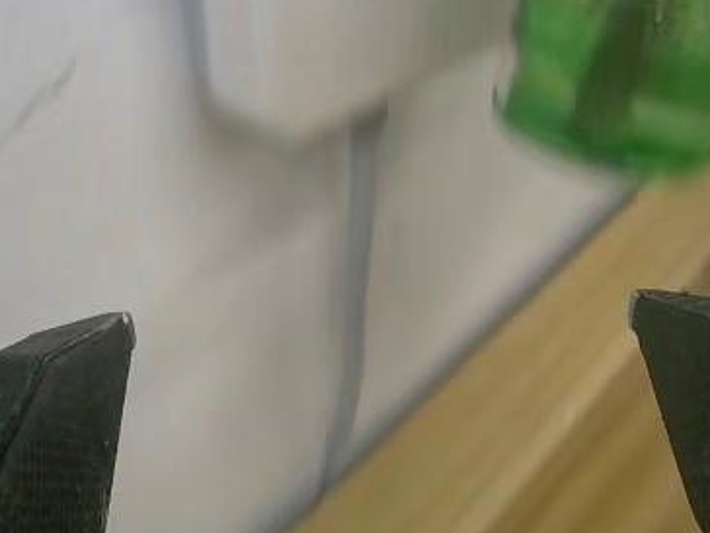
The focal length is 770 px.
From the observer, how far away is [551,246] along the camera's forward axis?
1.337 feet

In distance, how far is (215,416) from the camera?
244 mm

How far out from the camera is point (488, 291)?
37.3 centimetres

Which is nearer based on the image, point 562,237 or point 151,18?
point 151,18

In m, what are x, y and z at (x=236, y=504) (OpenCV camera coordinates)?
(-0.044, 0.087, 0.280)

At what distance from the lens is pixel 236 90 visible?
165mm

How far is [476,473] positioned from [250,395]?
10.5cm

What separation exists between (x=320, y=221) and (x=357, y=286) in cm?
4.3

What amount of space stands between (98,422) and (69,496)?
0.013m

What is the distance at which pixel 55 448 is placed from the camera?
75mm

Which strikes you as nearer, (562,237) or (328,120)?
(328,120)

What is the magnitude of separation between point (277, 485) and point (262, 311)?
0.091 metres

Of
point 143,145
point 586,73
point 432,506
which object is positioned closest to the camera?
point 586,73

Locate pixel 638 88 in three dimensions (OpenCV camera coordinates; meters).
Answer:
(0.048, -0.030, 0.133)

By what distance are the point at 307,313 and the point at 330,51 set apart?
0.352ft

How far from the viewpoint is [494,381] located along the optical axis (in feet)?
1.130

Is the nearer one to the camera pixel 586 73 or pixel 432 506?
pixel 586 73

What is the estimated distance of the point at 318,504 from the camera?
29.9 cm

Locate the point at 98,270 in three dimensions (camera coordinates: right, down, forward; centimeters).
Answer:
(-6.0, 0.1, 17.9)

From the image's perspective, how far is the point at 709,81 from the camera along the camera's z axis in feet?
0.426

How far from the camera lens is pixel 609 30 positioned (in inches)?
5.09

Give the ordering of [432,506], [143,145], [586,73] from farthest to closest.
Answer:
[432,506] > [143,145] > [586,73]

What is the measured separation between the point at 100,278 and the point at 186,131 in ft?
0.131
